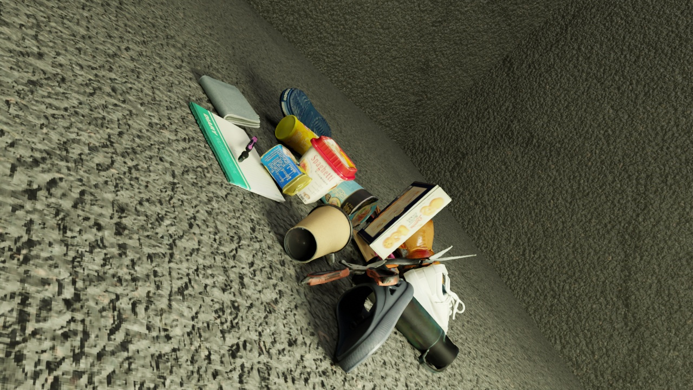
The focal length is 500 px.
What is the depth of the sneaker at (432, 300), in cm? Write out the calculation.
Edge pixels: (412, 268), (445, 333)
Physical span across the line of sight ≈ 15.5 cm
Span in pixels = √((445 − 412)² + (333 − 268)²) = 73 px
Depth = focal length × physical span / span in pixels = 500 × 15.5 / 73 = 106.2 cm
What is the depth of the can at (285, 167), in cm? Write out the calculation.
Edge pixels: (269, 149), (300, 190)
Physical span across the line of sight ≈ 10.4 cm
Span in pixels = √((300 − 269)² + (190 − 149)²) = 51 px
Depth = focal length × physical span / span in pixels = 500 × 10.4 / 51 = 102.0 cm
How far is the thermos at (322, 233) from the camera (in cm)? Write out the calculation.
Edge pixels: (292, 259), (345, 213)
Physical span across the line of sight ≈ 12.2 cm
Span in pixels = √((345 − 292)² + (259 − 213)²) = 70 px
Depth = focal length × physical span / span in pixels = 500 × 12.2 / 70 = 87.1 cm
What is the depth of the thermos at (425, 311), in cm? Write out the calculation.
Edge pixels: (441, 264), (427, 369)
Physical span across the line of sight ≈ 20.3 cm
Span in pixels = √((441 − 427)² + (369 − 264)²) = 106 px
Depth = focal length × physical span / span in pixels = 500 × 20.3 / 106 = 95.8 cm
